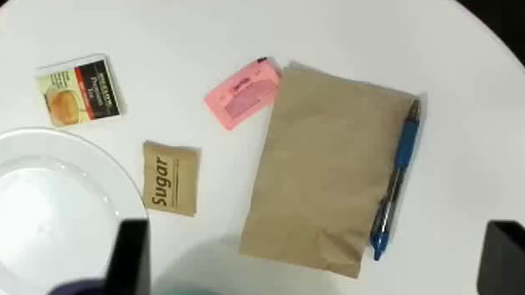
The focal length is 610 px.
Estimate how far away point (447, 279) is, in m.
0.52
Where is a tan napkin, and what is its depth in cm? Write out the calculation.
Position in the image: (327, 171)
Endpoints: (300, 264), (349, 80)
Size in pixels = √((349 - 300)² + (264 - 80)²) = 190 px
Real size ≈ 15.5 cm
Distance = focal length · real size / size in pixels = 610 · 15.5 / 190 = 49.8 cm
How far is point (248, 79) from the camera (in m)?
0.48
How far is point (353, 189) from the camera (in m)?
0.49
